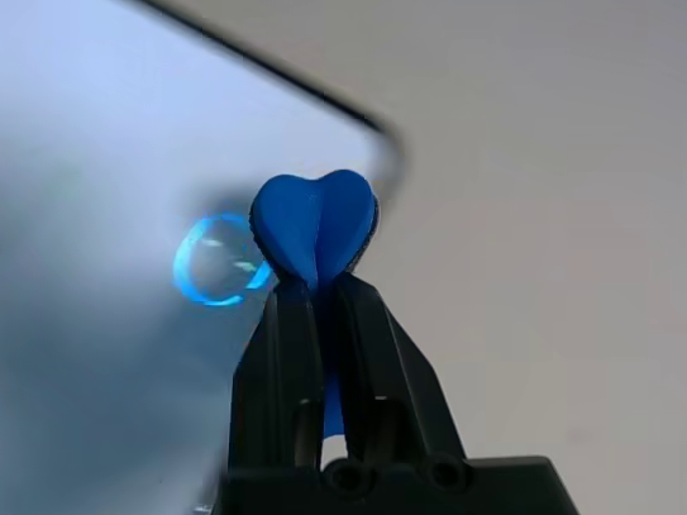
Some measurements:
What depth does the camera see the blue eraser at pixel (x=313, y=222) at?

13.8 centimeters

Check whether the distance from the camera to the spot at (x=387, y=282) exceeds 50 centimeters.

no

Which one is more in the foreground, the spot at (x=192, y=57) or the spot at (x=314, y=405)?

the spot at (x=314, y=405)

Tell me how far into the scene the spot at (x=233, y=348) sits, measured from the camera.

21.0 centimeters

Estimate the distance from the camera to the spot at (x=151, y=463).

20.0 centimeters

Is the spot at (x=435, y=434) less than 19 centimeters away from where the picture was taken?

yes

What's the depth to the spot at (x=184, y=47)?

21.9 centimeters

How far off is the blue eraser at pixel (x=313, y=222) from the spot at (x=184, y=47)?

13.3 centimeters

